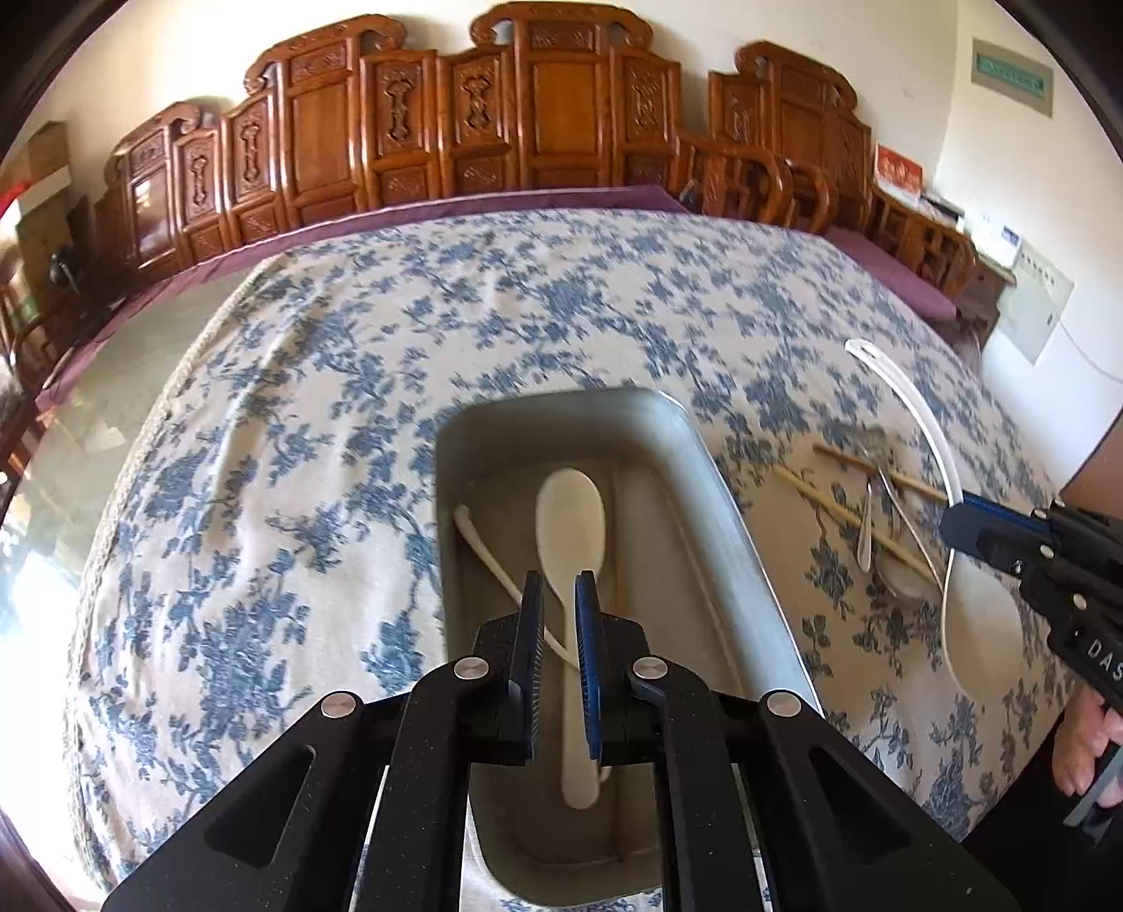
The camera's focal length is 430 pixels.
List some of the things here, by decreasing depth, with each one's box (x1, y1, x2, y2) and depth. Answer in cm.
1. carved wooden chair: [667, 130, 794, 224]; 82.6 cm
2. gray metal tray: [436, 387, 819, 906]; 21.0 cm

